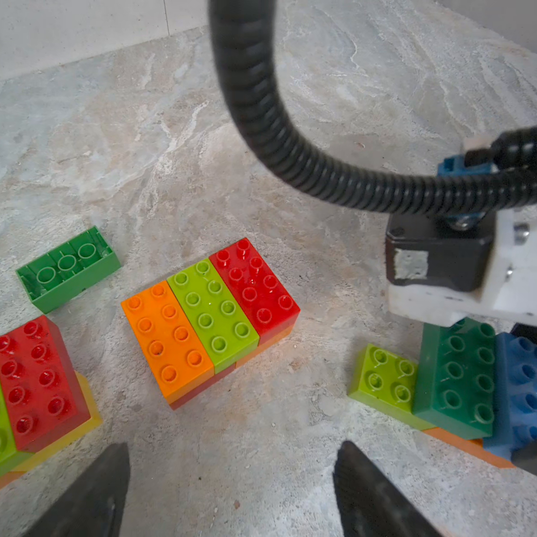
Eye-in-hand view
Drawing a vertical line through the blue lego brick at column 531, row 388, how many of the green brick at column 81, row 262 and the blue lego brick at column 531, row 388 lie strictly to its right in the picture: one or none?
None
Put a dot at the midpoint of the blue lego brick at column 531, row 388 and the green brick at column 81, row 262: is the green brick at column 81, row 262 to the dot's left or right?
Left
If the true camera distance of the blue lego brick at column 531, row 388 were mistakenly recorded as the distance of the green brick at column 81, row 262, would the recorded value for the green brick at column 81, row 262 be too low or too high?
Too low
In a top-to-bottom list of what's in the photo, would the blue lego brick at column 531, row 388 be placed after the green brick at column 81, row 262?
Yes
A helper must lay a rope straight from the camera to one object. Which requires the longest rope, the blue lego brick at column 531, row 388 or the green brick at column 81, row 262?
The green brick
